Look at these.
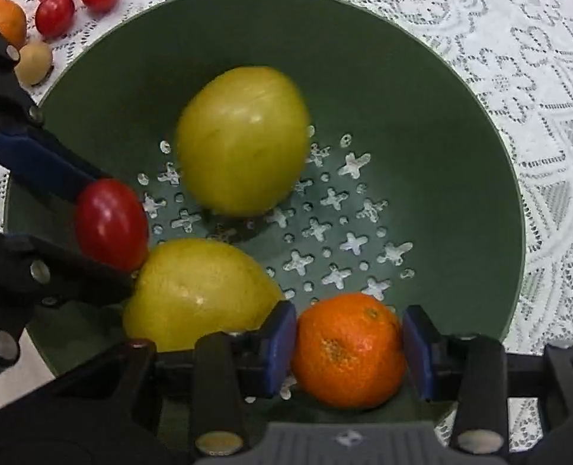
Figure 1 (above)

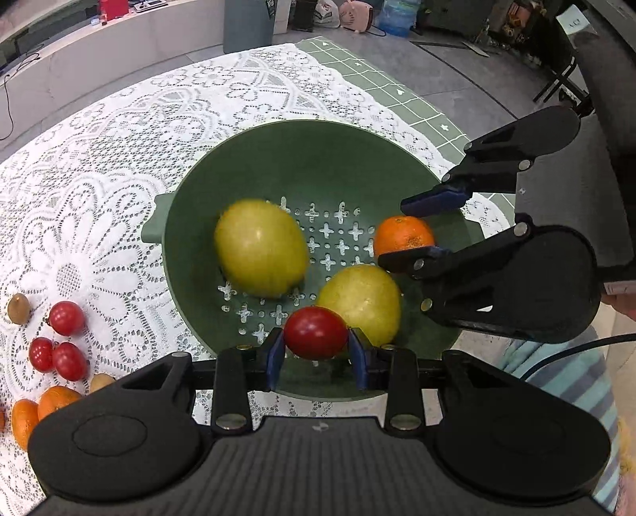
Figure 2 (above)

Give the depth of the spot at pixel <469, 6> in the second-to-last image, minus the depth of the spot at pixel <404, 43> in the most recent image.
-1308 mm
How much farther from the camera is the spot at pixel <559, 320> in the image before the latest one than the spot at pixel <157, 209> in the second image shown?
79 mm
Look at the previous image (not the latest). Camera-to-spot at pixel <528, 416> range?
211 mm
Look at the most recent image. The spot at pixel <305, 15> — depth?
1307 mm
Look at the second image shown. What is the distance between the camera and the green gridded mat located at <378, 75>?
438 mm
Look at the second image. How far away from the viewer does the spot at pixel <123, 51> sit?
848 mm
